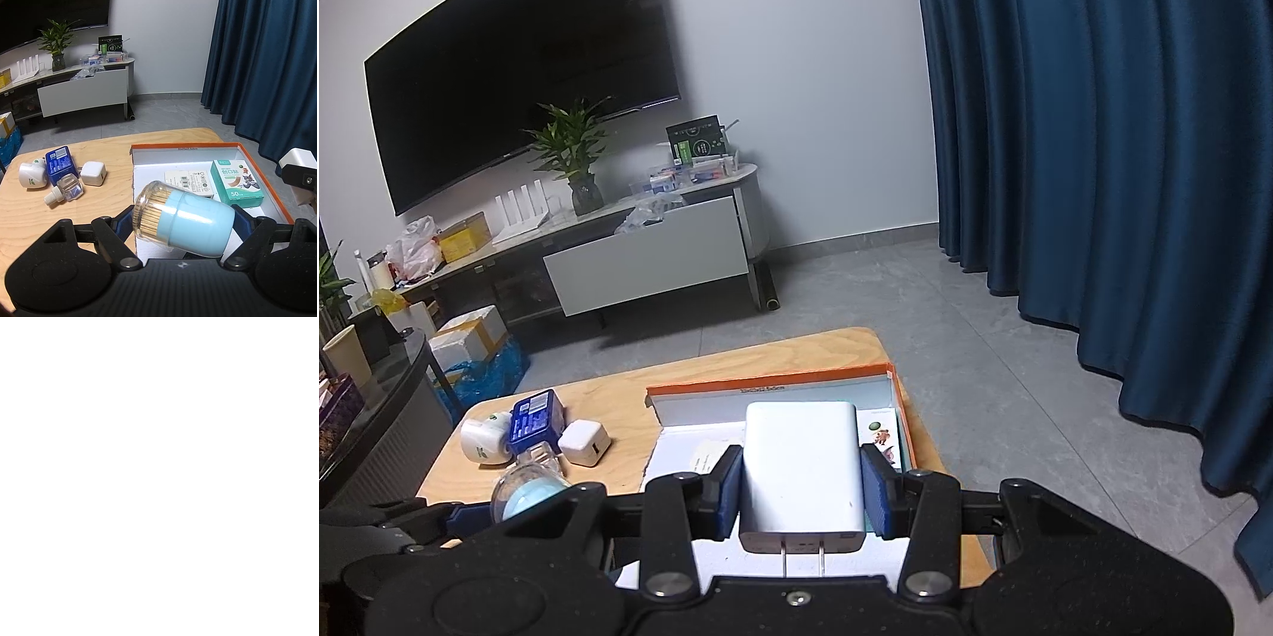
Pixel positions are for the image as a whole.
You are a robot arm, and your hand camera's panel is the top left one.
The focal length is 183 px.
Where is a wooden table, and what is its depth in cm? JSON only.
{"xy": [38, 214], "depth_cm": 23.3}
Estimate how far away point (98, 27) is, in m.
0.940
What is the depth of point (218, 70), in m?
1.289
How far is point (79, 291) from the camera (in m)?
0.040
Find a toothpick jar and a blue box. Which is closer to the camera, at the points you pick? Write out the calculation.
Toothpick jar: at (185, 221), depth ≈ 11.3 cm
Blue box: at (60, 164), depth ≈ 28.8 cm
Compare the depths: 11.3 < 28.8
Answer: toothpick jar
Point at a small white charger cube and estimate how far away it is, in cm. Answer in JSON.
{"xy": [94, 173], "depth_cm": 29.1}
